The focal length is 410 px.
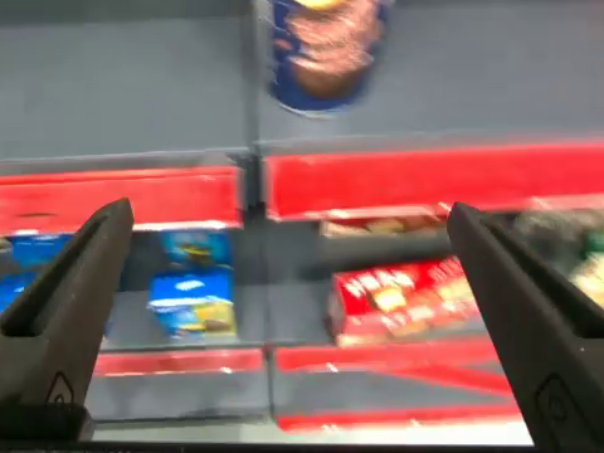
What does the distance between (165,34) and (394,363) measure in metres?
0.518

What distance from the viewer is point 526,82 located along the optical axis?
0.288m

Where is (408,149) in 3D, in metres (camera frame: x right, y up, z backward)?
(0.065, 0.048, -0.262)

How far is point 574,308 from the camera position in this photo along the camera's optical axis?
0.291 feet

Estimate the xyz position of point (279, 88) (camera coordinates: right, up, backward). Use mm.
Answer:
(-15, 89, -265)

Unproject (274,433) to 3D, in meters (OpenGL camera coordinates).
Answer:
(-0.062, -0.456, -0.902)

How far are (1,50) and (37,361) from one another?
326 millimetres

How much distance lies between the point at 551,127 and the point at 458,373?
0.766 m

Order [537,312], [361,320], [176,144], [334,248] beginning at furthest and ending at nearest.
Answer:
[334,248], [361,320], [176,144], [537,312]

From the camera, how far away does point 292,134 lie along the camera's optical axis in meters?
0.262

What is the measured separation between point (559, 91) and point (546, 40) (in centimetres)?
5.2

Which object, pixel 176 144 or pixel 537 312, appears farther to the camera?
pixel 176 144

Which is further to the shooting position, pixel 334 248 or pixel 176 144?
pixel 334 248

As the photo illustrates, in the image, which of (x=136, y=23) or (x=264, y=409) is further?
(x=264, y=409)

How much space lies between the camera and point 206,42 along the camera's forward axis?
0.304 metres

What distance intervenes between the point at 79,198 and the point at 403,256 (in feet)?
1.702

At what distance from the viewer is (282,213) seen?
0.899ft

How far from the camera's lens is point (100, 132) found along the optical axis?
25.2cm

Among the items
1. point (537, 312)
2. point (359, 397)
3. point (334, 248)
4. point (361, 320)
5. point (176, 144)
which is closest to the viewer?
point (537, 312)

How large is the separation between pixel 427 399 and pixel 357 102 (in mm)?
801

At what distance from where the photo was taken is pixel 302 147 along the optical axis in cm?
26.2

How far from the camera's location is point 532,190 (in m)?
0.277

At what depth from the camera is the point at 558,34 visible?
0.314m
